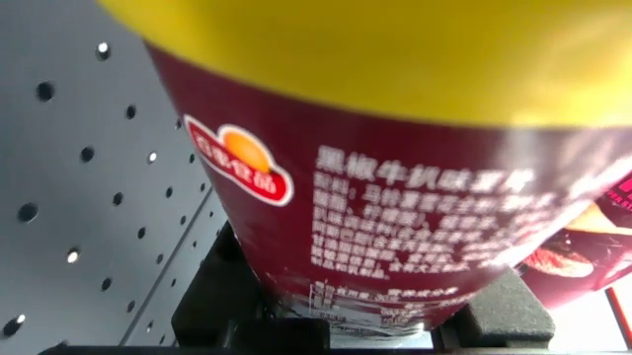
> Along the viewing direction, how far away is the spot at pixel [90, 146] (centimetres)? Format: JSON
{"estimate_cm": 10.8}
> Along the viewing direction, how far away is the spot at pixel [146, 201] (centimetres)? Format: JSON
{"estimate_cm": 14.5}
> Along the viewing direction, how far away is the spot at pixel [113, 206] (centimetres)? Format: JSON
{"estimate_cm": 12.5}
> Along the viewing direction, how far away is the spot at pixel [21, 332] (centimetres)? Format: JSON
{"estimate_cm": 9.9}
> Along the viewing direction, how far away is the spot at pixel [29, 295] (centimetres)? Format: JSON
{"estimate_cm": 9.9}
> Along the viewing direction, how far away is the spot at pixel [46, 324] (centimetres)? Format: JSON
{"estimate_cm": 10.7}
